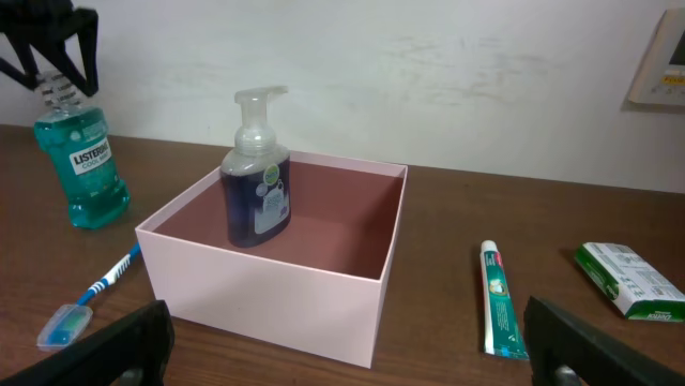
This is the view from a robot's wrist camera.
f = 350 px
how far the green packet at (643, 294) from gripper fingers
Tell me briefly.

Around 36.0 centimeters to the green packet at (643, 294).

Which ways, and how much each, should the gripper shift so its fingertips land on the toothpaste tube at (505, 344)? Tell me briefly.

The toothpaste tube at (505, 344) is 13.6 centimeters to the right, 16.1 centimeters down and 13.6 centimeters forward.

Straight-line distance, gripper fingertips to the teal Listerine mouthwash bottle at (70, 130)? Tell me briefly.

The fingertips are 40.4 centimeters from the teal Listerine mouthwash bottle at (70, 130).

